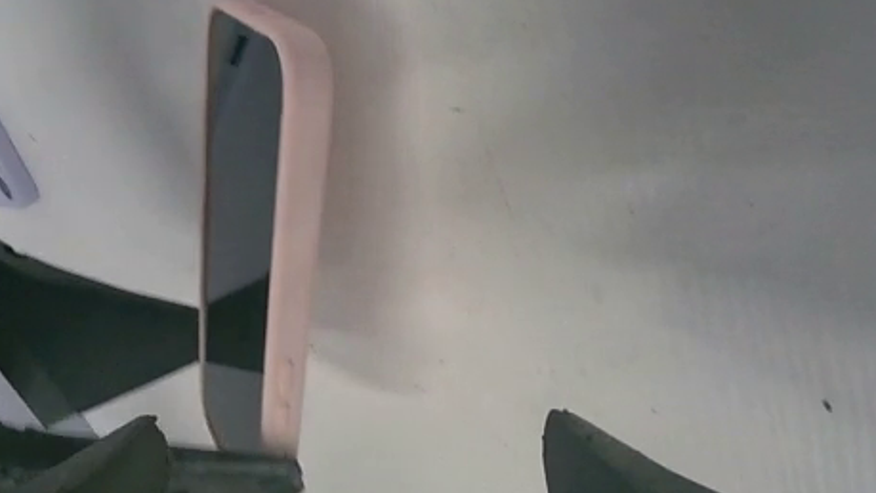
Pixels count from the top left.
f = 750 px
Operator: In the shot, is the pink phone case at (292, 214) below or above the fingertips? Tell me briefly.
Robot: The pink phone case at (292, 214) appears above the fingertips in the shot.
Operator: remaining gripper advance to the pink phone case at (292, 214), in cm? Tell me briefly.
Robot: Close to 5.5 centimetres.
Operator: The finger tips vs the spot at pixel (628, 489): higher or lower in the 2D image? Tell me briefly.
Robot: The finger tips are higher in the 2D image.
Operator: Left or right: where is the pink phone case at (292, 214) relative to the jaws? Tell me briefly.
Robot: From what I can see, left.
